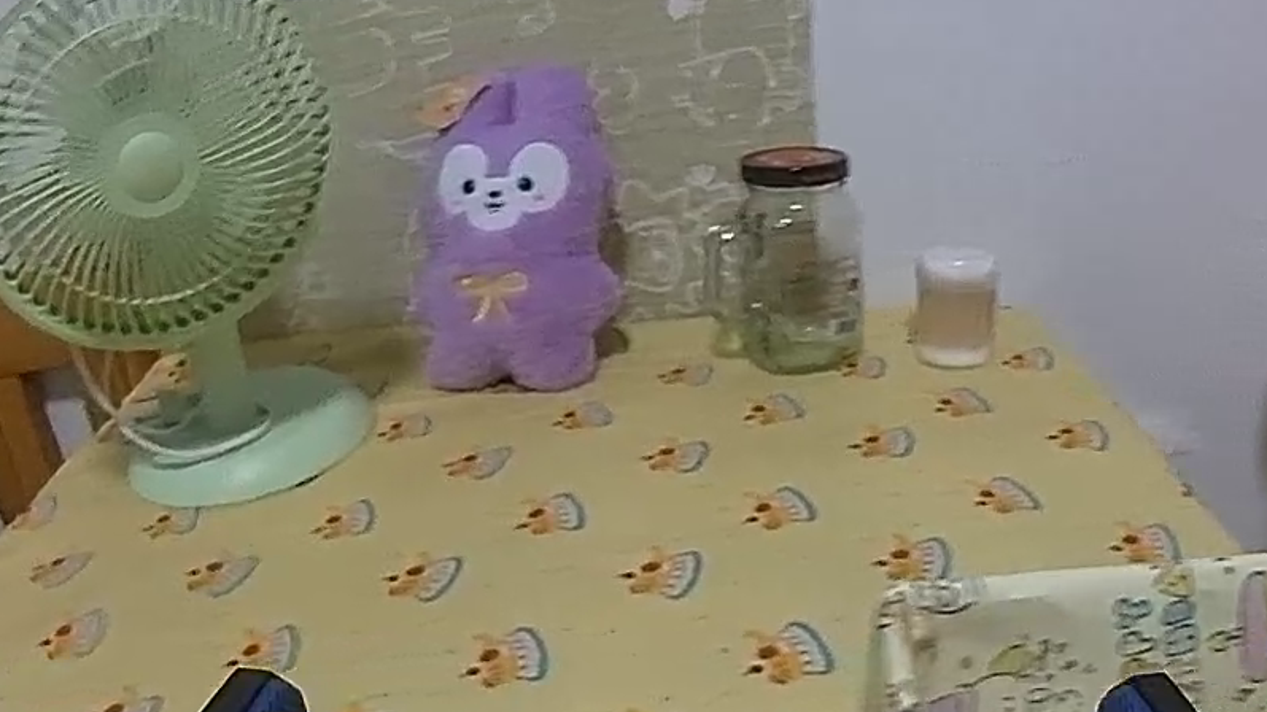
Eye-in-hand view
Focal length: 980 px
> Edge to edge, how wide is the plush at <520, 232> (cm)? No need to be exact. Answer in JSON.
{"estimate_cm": 12}
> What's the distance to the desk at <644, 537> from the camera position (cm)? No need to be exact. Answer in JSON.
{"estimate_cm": 48}
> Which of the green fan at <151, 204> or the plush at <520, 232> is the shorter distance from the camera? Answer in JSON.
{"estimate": "green fan"}
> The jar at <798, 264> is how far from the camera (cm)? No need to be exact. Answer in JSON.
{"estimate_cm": 62}
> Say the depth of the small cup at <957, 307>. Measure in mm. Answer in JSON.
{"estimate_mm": 629}
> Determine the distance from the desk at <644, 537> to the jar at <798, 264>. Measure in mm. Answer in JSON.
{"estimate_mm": 229}
